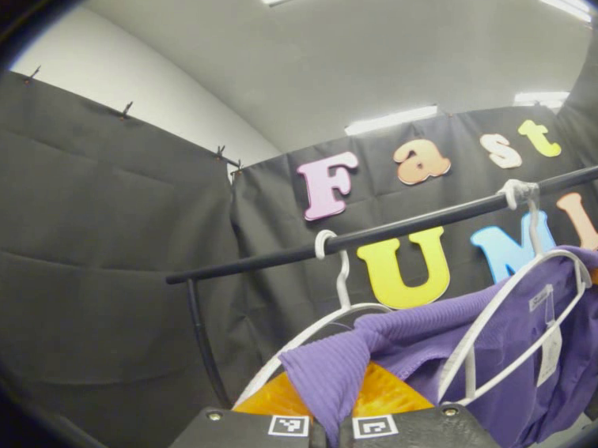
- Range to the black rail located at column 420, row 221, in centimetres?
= 22.1
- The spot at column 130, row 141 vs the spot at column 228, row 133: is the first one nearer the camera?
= yes
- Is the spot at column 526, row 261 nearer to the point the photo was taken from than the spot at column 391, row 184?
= yes
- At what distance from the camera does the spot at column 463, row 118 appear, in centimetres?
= 98.7
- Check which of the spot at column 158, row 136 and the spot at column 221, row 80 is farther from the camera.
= spot at column 221, row 80
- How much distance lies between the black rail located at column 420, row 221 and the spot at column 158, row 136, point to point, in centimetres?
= 120.4
